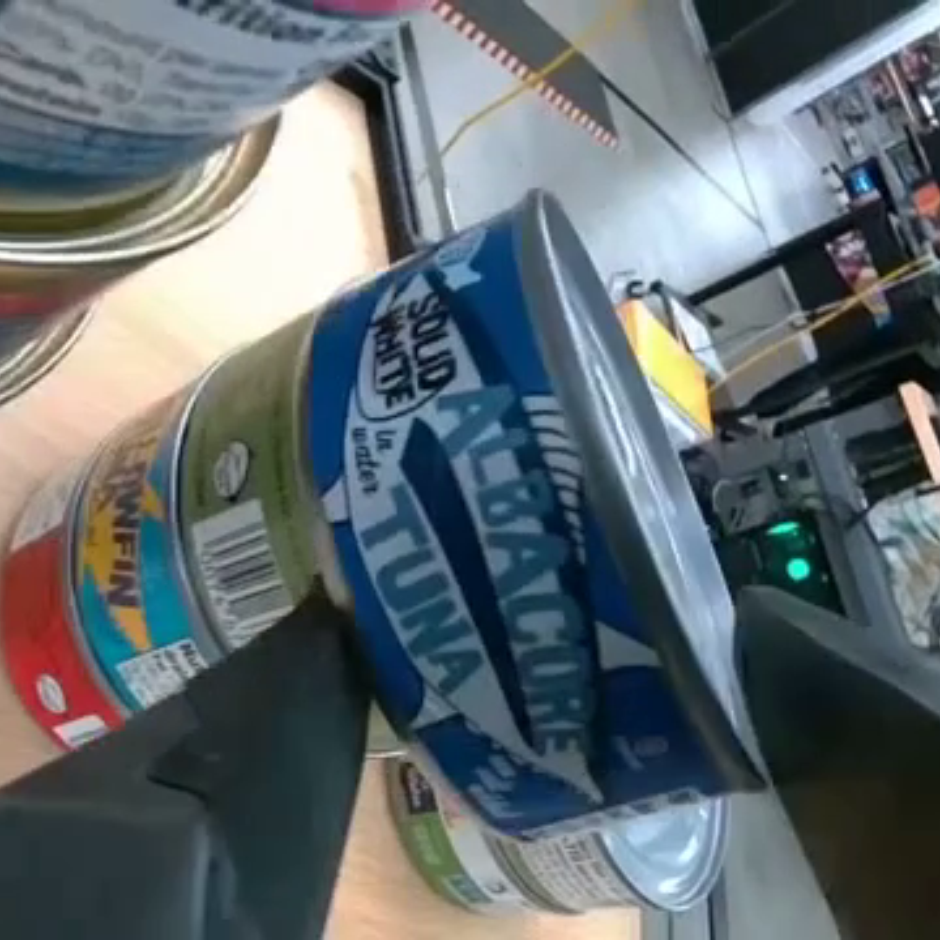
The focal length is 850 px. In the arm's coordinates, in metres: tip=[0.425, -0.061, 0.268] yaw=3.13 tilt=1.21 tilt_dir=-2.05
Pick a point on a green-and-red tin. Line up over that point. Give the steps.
Green-and-red tin: at (129, 614)
Spot straight below the gripper: (87, 795)
Gap right in the picture ≈ -0.026 m, ignoring height (the point only appears right of the landing spot because of the viewpoint)
Gap up in the picture ≈ 0.014 m
Picture right, in the arm's axes = (cos(yaw), sin(yaw)) = (cos(3.13), sin(3.13)) = (-1.000, 0.012)
Picture up, in the arm's axes = (-sin(yaw), cos(yaw)) = (-0.012, -1.000)
Move = gap right × picture right + gap up × picture up = -0.026 × (-1.000, 0.012) + 0.014 × (-0.012, -1.000) = (0.026, -0.014) m
Target = tip + move = (0.425, -0.061) + (0.026, -0.014) = (0.451, -0.075) m
Length of the move = √(0.026² + (-0.014)²) = 0.030 m
Lined up before the move (within 0.02 m)? 0.030 ≥ 0.02, so no
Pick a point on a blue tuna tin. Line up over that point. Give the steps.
Blue tuna tin: at (481, 601)
Spot straight below the gripper: (87, 795)
Gap right in the picture ≈ -0.023 m, ignoring height (the point only appears right of the landing spot because of the viewpoint)
Gap up in the picture ≈ -0.008 m, ignoring height (the point only appears above the landing spot because of the viewpoint)
Picture right, in the arm's axes = (cos(yaw), sin(yaw)) = (cos(3.13), sin(3.13)) = (-1.000, 0.012)
Picture up, in the arm's axes = (-sin(yaw), cos(yaw)) = (-0.012, -1.000)
Move = gap right × picture right + gap up × picture up = -0.023 × (-1.000, 0.012) + (-0.008) × (-0.012, -1.000) = (0.023, 0.008) m
Target = tip + move = (0.425, -0.061) + (0.023, 0.008) = (0.448, -0.053) m
Length of the move = √(0.023² + 0.008²) = 0.024 m
Lined up before the move (within 0.02 m)? 0.024 ≥ 0.02, so no
